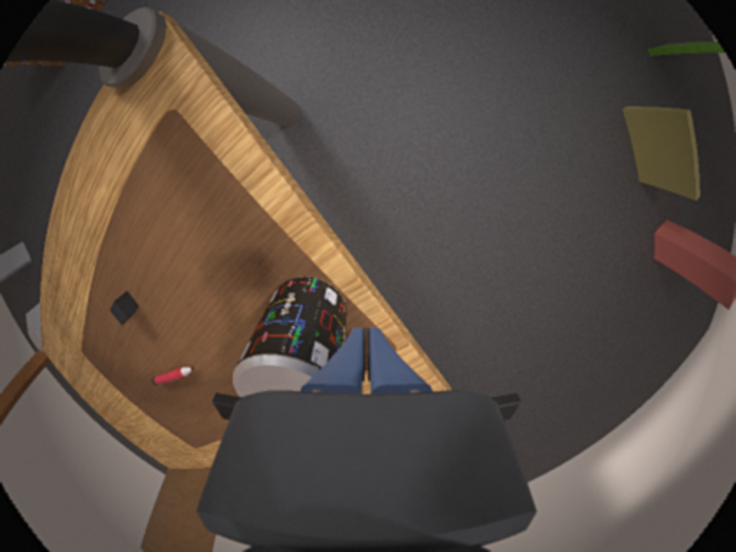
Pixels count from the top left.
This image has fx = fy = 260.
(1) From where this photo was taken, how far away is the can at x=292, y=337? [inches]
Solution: 6.1 inches
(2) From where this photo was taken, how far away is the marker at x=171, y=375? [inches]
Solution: 11.1 inches
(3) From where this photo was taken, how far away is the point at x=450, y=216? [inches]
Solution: 33.5 inches
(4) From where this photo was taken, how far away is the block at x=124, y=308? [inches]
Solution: 8.7 inches
